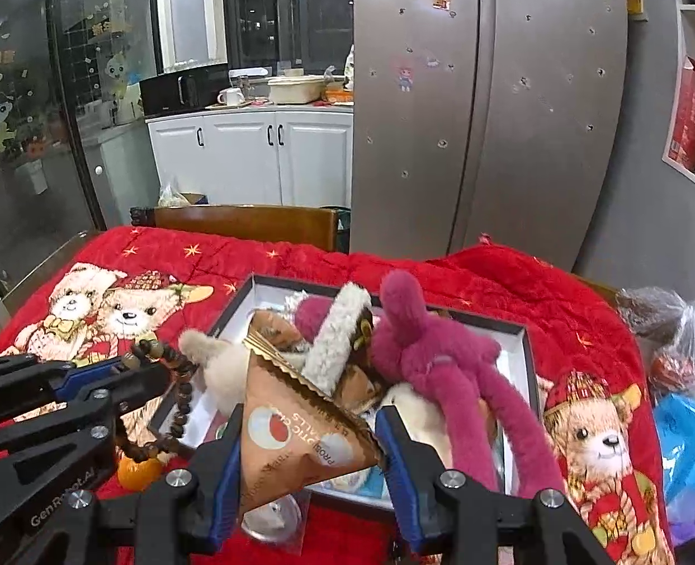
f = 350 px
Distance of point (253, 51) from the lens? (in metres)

~1.788 m.

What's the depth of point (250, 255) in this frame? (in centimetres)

~47.6 cm.

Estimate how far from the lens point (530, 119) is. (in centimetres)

~90.4 cm.

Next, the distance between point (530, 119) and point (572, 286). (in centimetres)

~75.7 cm.

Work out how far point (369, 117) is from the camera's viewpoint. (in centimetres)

~106.9 cm.

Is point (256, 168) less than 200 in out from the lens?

Yes.

